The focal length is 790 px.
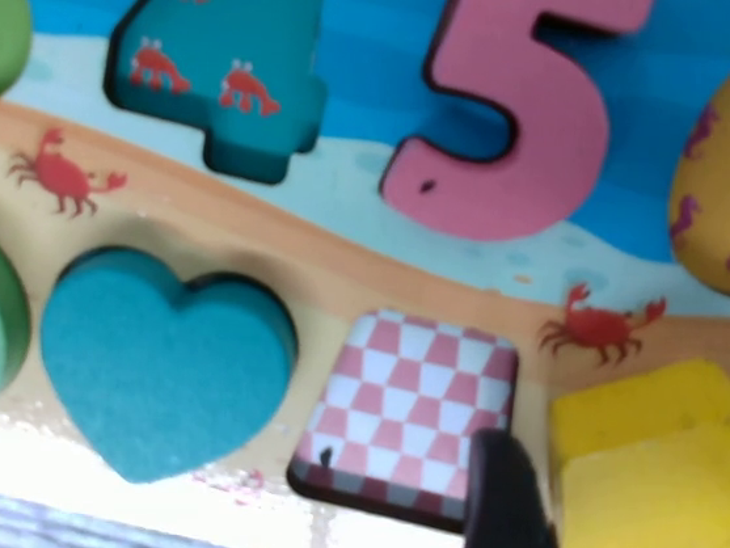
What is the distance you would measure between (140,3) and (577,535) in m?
0.095

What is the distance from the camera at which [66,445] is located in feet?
0.411

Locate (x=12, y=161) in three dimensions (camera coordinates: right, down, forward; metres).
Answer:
(-0.049, -0.016, 0.110)

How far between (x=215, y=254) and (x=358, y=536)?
53 mm

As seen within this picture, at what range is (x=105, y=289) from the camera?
0.357 ft

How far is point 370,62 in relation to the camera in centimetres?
10.4

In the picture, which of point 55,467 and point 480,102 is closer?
point 480,102

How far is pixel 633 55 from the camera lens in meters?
0.102

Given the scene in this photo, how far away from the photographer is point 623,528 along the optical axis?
0.371ft

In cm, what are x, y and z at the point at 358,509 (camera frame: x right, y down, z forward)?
(-0.1, 3.8, 12.9)

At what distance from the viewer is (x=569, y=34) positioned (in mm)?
101

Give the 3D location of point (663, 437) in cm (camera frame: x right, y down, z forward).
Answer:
(3.9, 2.1, 10.6)

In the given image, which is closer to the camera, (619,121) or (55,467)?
(619,121)

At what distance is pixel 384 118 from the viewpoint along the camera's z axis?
106 millimetres

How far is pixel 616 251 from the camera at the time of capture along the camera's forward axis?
0.111 m

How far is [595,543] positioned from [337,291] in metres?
0.051

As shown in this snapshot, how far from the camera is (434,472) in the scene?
0.418 feet

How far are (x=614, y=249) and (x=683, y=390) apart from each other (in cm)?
2.1

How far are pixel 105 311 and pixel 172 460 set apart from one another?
25mm
